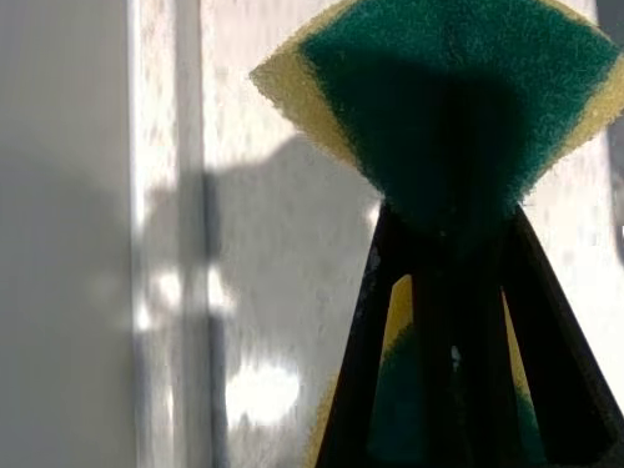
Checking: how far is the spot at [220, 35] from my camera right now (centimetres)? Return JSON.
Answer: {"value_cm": 31.9}
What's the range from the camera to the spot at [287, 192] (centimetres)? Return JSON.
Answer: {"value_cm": 31.0}
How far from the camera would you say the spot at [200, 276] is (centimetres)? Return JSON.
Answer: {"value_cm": 29.7}
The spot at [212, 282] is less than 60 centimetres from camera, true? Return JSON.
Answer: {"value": true}
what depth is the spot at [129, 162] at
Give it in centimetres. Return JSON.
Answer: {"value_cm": 26.8}
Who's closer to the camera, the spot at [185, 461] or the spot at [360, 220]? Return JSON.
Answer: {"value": "spot at [185, 461]"}
